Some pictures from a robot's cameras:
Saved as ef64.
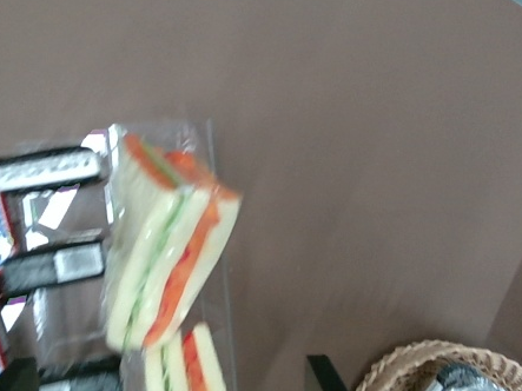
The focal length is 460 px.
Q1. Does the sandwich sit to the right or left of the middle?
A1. left

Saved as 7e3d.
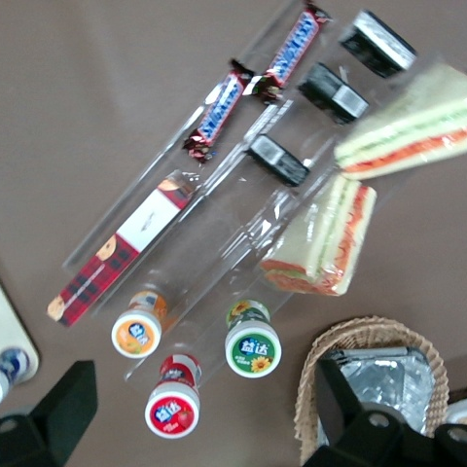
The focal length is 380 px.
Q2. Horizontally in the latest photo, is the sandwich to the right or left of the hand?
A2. right

